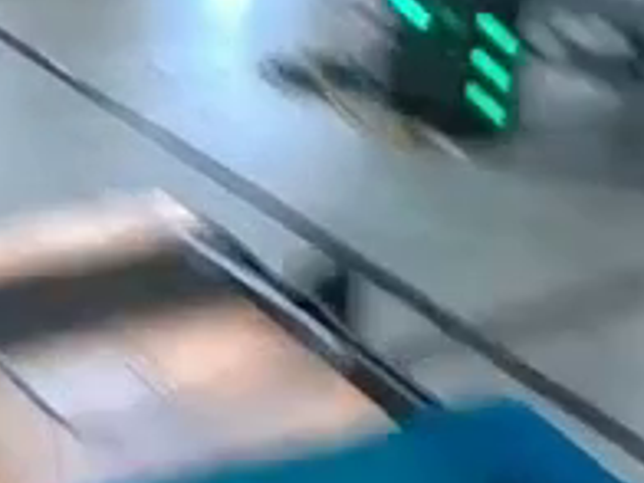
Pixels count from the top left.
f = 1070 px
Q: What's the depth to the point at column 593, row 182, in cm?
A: About 350 centimeters.
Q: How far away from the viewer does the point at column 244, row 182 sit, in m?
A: About 3.27 meters.
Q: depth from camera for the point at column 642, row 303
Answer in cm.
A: 275 centimeters.
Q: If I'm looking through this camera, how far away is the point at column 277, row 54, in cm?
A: It's 453 centimeters away.
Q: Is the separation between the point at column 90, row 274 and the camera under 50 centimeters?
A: no
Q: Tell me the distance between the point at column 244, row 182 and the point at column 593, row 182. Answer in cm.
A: Looks like 111 centimeters.
